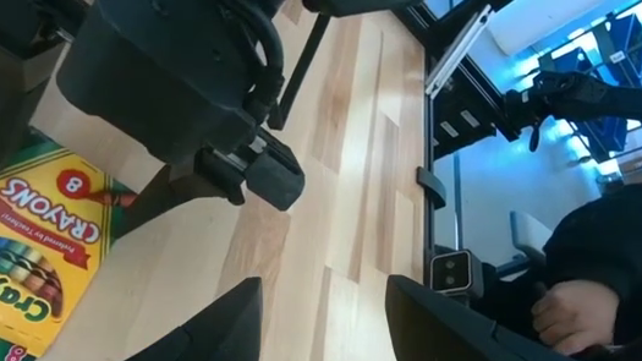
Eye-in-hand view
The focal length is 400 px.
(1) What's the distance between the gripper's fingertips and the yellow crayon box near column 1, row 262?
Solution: 0.164 m
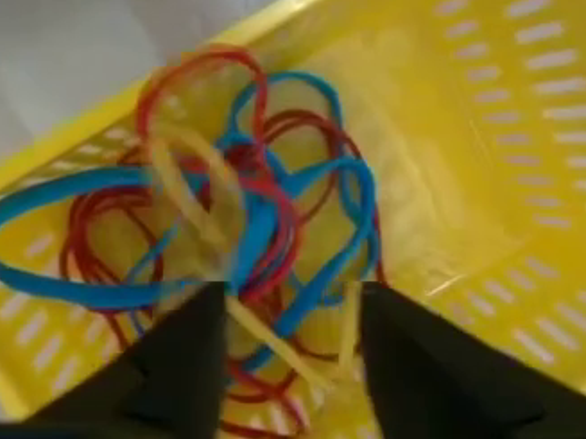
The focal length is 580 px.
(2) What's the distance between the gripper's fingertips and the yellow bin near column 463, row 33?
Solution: 0.097 m
